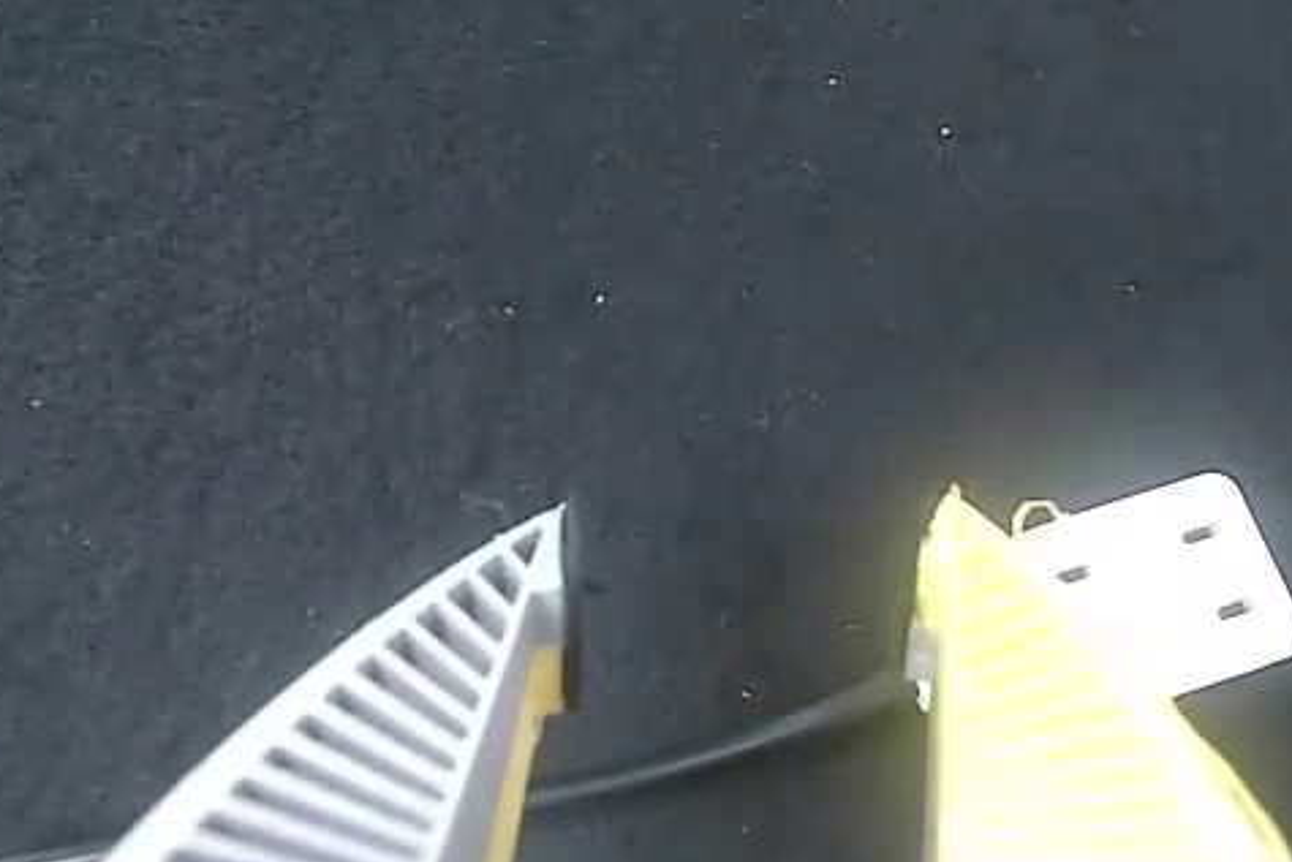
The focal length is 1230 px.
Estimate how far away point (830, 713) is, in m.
0.19
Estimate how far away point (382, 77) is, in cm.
22.5
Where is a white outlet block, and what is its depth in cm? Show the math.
Position in the image: (1168, 572)
Opposite edges: (1126, 497), (1198, 688)
Span in pixels = √((1198 - 1126)² + (688 - 497)²) = 204 px
True span ≈ 2.9 cm
Depth = focal length × true span / span in pixels = 1230 × 2.9 / 204 = 17.5 cm
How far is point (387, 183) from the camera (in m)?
0.22
